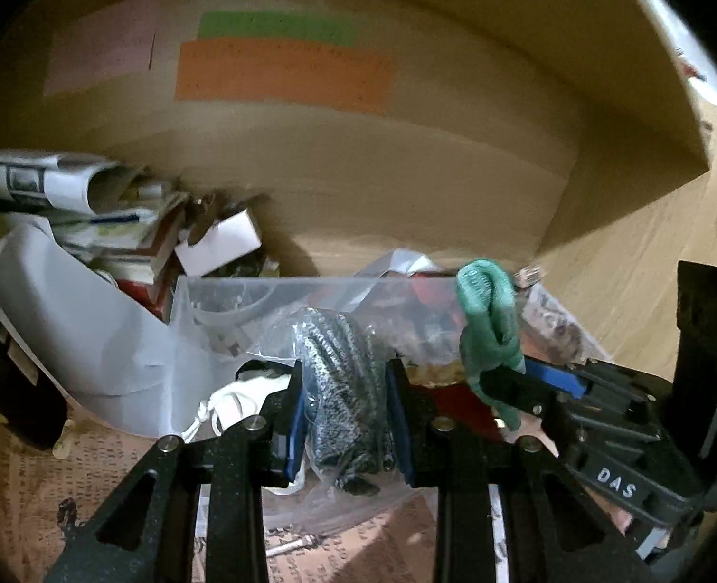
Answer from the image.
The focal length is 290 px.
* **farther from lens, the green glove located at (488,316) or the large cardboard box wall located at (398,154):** large cardboard box wall
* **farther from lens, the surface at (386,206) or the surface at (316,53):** surface at (386,206)
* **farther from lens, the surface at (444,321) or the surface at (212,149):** surface at (444,321)
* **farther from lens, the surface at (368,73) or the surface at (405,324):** surface at (405,324)
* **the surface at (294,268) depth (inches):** 13.5
